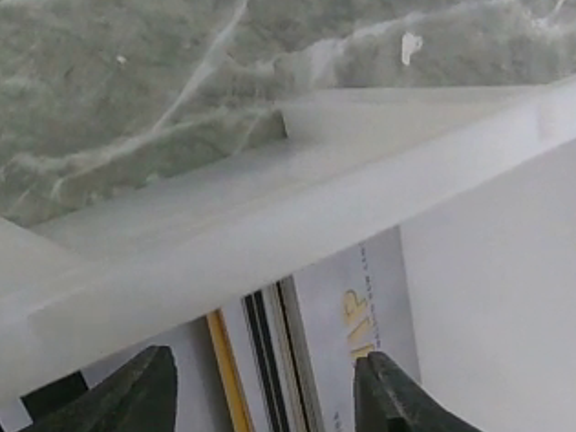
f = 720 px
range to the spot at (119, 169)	16.5 cm
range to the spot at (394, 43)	20.8 cm
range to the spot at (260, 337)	16.9 cm
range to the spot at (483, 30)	22.8 cm
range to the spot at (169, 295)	10.3 cm
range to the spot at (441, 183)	13.2 cm
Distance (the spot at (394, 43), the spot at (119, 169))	8.9 cm
